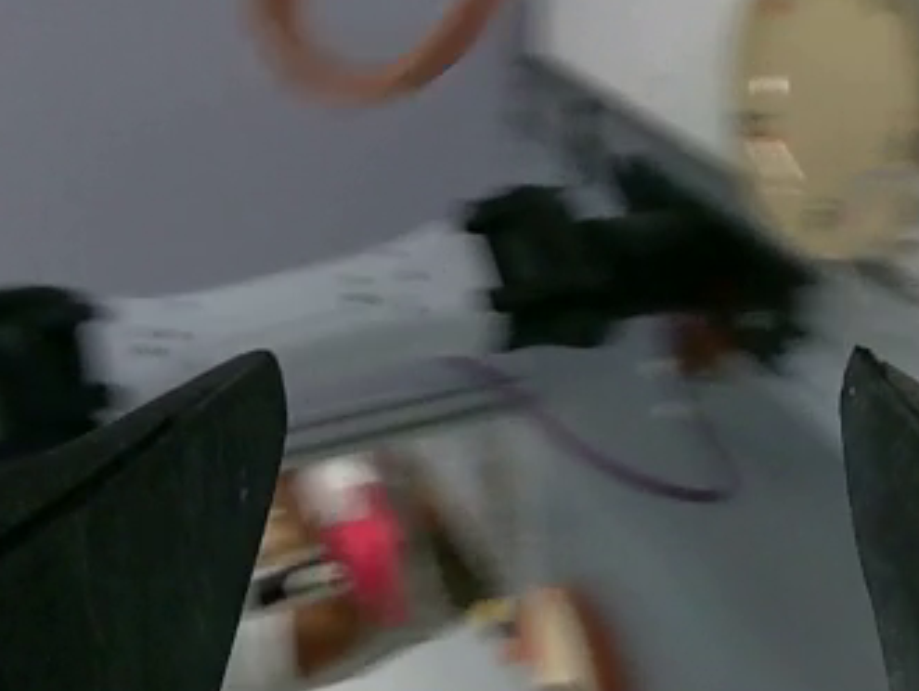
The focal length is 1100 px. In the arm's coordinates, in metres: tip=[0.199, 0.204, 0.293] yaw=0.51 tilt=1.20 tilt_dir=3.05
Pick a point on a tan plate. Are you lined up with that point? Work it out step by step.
Tan plate: pixel (842, 90)
Where the gripper would land, going straight down: right of the picture
Gap right in the picture ≈ -0.302 m
Gap up in the picture ≈ -0.034 m
Picture right, in the arm's axes = (cos(yaw), sin(yaw)) = (cos(0.51), sin(0.51)) = (0.873, 0.488)
Picture up, in the arm's axes = (-sin(yaw), cos(yaw)) = (-0.488, 0.873)
Move = gap right × picture right + gap up × picture up = -0.302 × (0.873, 0.488) + (-0.034) × (-0.488, 0.873) = (-0.247, -0.177) m
Goal = tip + move = (0.199, 0.204) + (-0.247, -0.177) = (-0.048, 0.027) m
Distance to move = √((-0.247)² + (-0.177)²) = 0.304 m
Lined up (within 0.02 m)? 0.304 ≥ 0.02, so no
